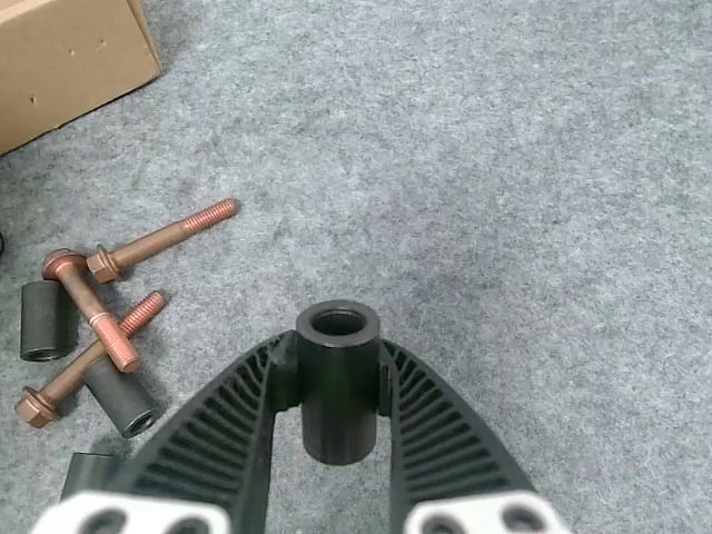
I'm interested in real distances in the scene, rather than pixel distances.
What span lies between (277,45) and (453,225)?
0.537 ft

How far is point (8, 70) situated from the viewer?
0.770 ft

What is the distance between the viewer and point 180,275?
0.253 m

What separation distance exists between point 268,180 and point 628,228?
0.643 feet

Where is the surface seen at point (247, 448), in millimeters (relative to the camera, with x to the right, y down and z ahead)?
(-21, 33, 91)

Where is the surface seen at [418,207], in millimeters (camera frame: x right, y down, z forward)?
(29, -33, 272)

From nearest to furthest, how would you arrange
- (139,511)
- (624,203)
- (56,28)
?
(139,511) < (56,28) < (624,203)

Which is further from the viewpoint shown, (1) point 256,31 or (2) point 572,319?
(1) point 256,31

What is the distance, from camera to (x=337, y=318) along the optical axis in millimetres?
132

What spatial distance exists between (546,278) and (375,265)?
0.288 feet

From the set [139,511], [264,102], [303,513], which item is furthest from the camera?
[264,102]

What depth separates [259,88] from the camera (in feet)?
0.994

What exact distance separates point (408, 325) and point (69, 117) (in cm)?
22.2

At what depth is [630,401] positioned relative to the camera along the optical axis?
23.3 cm

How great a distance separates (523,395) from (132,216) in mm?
217

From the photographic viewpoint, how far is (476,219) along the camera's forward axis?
0.270 meters

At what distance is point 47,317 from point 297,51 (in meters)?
0.207

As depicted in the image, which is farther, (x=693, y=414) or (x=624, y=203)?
(x=624, y=203)

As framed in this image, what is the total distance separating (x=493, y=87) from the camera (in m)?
0.307

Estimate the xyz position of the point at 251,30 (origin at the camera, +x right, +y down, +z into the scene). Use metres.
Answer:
(-0.073, -0.151, 0.322)

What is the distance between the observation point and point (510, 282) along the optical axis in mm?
256

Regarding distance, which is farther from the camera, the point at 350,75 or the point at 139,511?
the point at 350,75

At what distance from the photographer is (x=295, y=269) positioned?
10.08 inches
